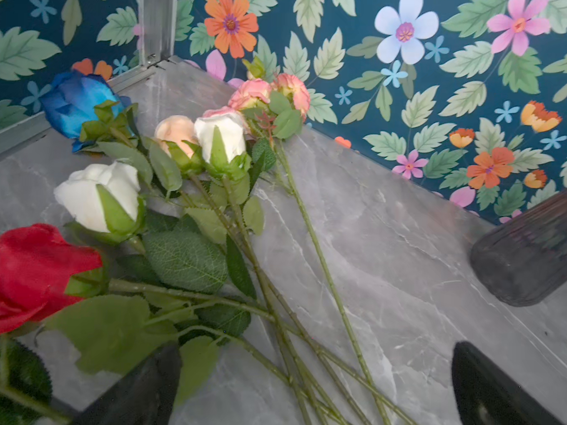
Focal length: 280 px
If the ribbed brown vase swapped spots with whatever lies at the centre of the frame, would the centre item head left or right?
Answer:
right
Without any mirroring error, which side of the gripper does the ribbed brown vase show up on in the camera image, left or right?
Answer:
right
